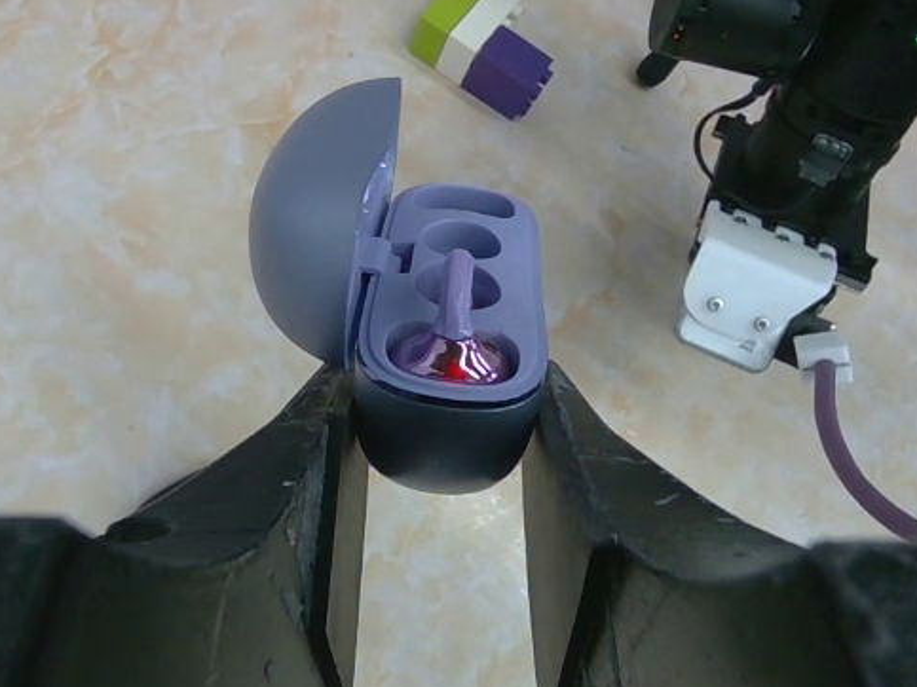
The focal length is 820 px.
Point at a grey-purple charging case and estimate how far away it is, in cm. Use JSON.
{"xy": [348, 245], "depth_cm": 10.6}
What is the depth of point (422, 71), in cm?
50.1
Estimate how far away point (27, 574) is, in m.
0.033
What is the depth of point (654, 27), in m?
0.341
